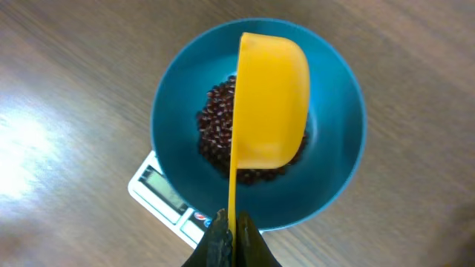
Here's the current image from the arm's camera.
In the end effector's frame, what displacement reaches the yellow scoop (centimeters)? Round it.
Answer:
Right 2 cm, up 5 cm, forward 3 cm.
Do I correct left or right to get aligned with the teal-blue bowl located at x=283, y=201?
Answer:
Right.
